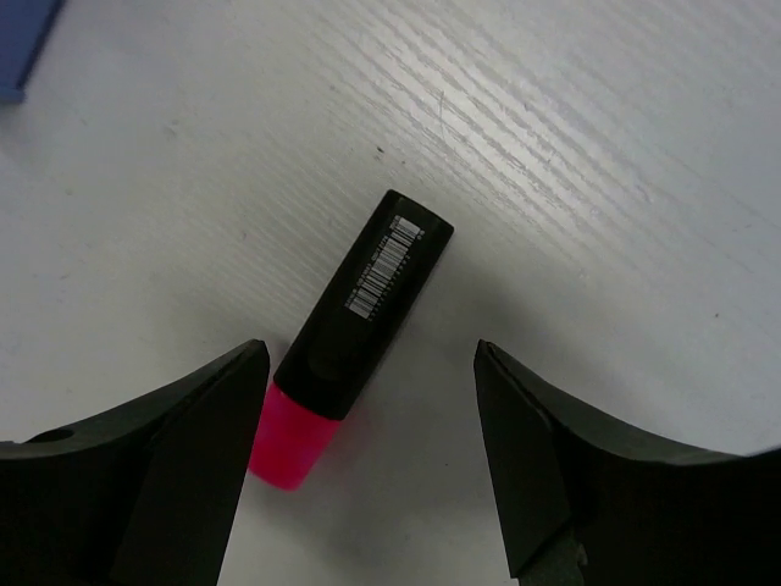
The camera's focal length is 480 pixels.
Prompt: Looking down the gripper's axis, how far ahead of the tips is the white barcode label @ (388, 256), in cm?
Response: 1.8 cm.

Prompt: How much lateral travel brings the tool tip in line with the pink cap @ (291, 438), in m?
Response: 0.026 m to the left.

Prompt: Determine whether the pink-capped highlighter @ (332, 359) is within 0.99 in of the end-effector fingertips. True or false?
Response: True.

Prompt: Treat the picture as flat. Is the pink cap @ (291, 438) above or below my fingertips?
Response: Below.

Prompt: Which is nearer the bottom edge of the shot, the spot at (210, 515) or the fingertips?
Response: The spot at (210, 515).

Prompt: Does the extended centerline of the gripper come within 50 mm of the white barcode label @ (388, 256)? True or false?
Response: True.

